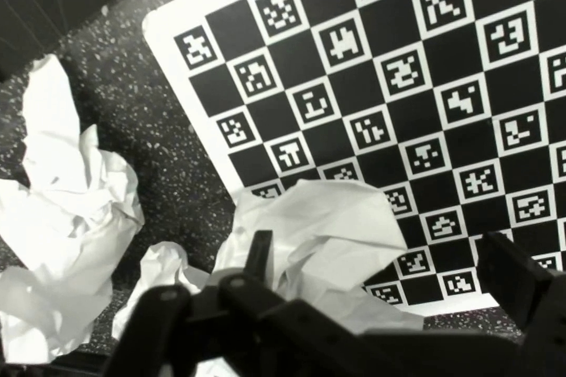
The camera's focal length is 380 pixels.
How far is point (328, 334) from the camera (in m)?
0.086
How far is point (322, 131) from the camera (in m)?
0.177
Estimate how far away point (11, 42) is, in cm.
113.8
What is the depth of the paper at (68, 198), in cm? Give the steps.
Actual size ≈ 13.9 cm
Edges: (64, 354), (71, 93)
Size in pixels = √((71 − 64)² + (354 − 93)²) = 261 px
Depth = focal length × actual size ÷ size in pixels = 380 × 13.9 ÷ 261 = 20.2 cm
